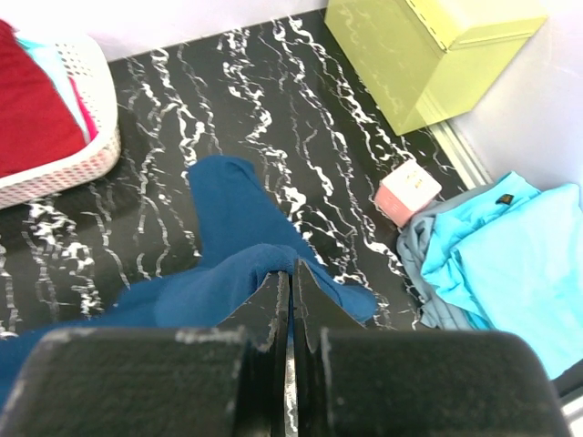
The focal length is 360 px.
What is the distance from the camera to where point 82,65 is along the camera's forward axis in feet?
1.797

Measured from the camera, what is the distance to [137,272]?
480 millimetres

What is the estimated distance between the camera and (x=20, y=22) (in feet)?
1.650

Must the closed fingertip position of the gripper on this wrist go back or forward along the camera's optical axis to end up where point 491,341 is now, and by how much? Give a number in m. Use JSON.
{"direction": "back", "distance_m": 0.116}

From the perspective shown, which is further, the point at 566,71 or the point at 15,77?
the point at 15,77

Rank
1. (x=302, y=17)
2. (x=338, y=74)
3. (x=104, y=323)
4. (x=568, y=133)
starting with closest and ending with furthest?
(x=104, y=323), (x=568, y=133), (x=338, y=74), (x=302, y=17)

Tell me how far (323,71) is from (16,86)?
1.537ft

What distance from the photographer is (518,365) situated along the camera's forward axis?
32mm

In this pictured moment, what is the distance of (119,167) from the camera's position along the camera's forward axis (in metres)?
0.536

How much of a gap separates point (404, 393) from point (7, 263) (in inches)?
23.48

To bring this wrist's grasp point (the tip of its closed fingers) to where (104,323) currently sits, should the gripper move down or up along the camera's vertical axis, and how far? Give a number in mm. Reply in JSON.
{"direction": "down", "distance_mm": 107}

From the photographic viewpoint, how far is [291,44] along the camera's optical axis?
64.4 cm

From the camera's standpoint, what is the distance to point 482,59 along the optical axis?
0.472m

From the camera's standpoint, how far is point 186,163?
1.785ft

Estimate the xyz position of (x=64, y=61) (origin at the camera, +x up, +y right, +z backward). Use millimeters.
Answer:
(248, -356, -544)

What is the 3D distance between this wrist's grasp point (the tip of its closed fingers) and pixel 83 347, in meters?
0.118

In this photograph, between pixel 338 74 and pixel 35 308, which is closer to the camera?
pixel 35 308

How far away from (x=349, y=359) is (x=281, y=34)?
0.716m

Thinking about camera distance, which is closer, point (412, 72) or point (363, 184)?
point (412, 72)

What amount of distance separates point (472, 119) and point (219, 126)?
431 millimetres

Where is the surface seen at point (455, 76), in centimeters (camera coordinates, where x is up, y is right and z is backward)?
(20.0, 21.9, -48.5)

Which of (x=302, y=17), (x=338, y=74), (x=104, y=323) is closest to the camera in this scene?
(x=104, y=323)

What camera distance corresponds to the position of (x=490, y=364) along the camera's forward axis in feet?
0.105

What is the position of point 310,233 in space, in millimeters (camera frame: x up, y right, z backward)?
(-16, 22, -514)

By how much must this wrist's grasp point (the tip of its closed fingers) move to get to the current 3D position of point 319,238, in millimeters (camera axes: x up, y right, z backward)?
(-4, 36, -363)

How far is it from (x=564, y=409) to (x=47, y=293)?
2.238 feet

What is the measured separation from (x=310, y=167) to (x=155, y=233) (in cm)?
24.7
